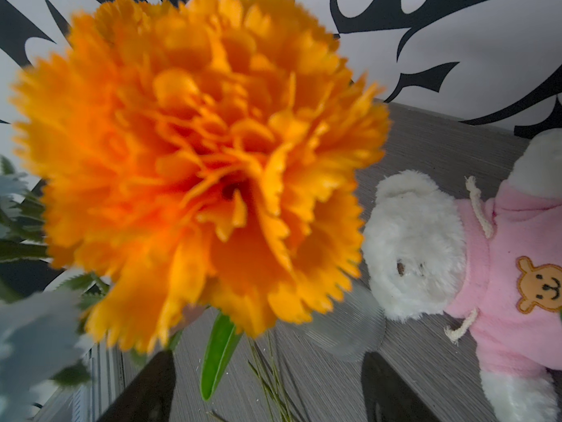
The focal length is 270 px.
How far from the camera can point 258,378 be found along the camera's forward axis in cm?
38.4

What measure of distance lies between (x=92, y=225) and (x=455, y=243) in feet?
0.856

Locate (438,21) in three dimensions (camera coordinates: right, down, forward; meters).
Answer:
(0.185, -0.208, 0.322)

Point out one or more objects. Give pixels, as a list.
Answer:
- orange marigold [199, 164]

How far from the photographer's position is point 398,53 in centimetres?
39.6

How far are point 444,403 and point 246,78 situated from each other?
13.06 inches

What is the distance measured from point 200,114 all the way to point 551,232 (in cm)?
26.3

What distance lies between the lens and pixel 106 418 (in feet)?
0.216

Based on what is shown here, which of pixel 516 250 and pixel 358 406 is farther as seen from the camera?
pixel 358 406

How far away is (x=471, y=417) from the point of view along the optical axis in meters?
0.250

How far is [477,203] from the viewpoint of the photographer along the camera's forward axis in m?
0.247

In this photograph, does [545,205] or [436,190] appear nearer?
[545,205]

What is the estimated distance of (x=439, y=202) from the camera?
263mm

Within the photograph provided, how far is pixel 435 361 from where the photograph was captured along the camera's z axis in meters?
0.283

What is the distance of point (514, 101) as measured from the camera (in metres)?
0.326

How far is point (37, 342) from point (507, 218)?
0.285 meters

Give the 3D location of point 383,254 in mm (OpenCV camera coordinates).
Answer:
(100, 40, 268)

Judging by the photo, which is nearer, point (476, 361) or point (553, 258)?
point (553, 258)
